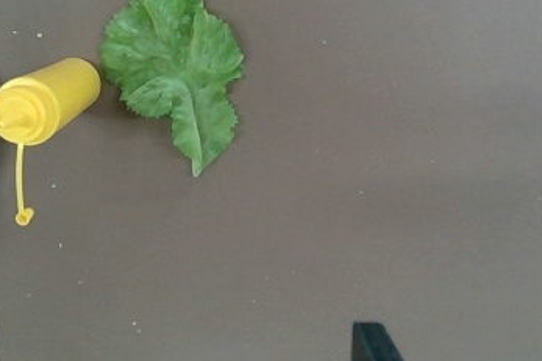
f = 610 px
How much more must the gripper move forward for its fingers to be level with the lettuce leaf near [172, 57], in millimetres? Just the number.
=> 382
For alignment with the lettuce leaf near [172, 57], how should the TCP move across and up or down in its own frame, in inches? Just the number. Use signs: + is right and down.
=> (-1.1, -2.7)
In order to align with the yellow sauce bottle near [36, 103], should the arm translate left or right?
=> left
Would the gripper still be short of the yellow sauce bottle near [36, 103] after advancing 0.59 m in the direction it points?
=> no
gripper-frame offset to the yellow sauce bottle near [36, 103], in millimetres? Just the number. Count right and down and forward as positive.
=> (-109, -39, 246)
